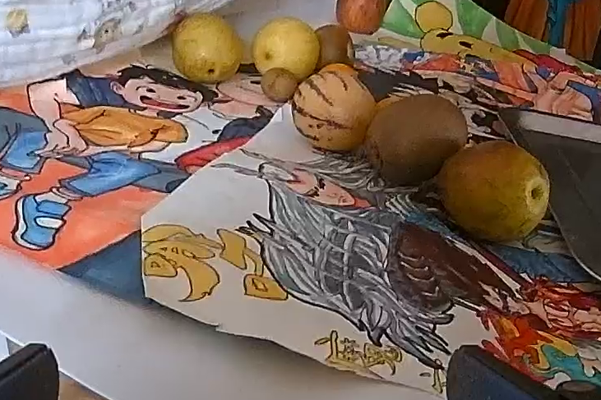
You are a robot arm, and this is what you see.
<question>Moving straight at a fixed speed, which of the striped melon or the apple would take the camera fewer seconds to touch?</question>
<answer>the striped melon</answer>
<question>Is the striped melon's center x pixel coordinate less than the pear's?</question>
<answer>yes</answer>
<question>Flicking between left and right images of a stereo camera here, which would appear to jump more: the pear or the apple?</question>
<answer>the pear</answer>
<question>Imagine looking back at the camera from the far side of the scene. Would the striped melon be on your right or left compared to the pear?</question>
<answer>right</answer>
